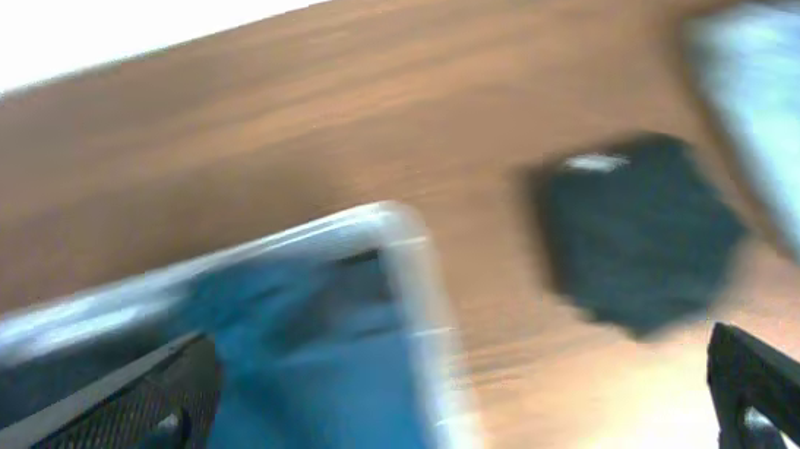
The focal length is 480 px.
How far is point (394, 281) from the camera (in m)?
0.40
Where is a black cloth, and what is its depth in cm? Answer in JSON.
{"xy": [642, 230], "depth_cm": 39.0}
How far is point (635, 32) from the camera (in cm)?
48.0
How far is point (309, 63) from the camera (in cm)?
49.4
